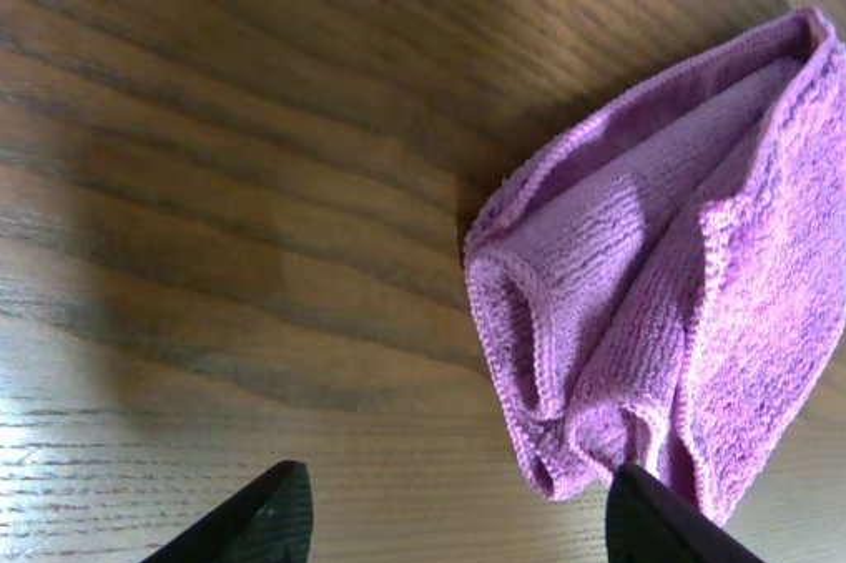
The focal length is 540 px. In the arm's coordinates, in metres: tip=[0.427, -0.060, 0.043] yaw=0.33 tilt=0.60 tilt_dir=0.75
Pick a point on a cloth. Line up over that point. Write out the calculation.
Cloth: at (659, 241)
Where the gripper would land: (339, 388)
Gap right in the picture ≈ 0.074 m
Gap up in the picture ≈ 0.038 m
Picture right, in the arm's axes = (cos(yaw), sin(yaw)) = (cos(0.33), sin(0.33)) = (0.946, 0.324)
Picture up, in the arm's axes = (-sin(yaw), cos(yaw)) = (-0.324, 0.946)
Move = gap right * picture right + gap up * picture up = 0.074 * (0.946, 0.324) + 0.038 * (-0.324, 0.946) = (0.058, 0.060) m
Goal = tip + move = (0.427, -0.060) + (0.058, 0.060) = (0.485, 0.000) m
Distance to move = sqrt(0.058^2 + 0.060^2) = 0.083 m
Already lined up (within 0.02 m)? 0.083 >= 0.02, so no
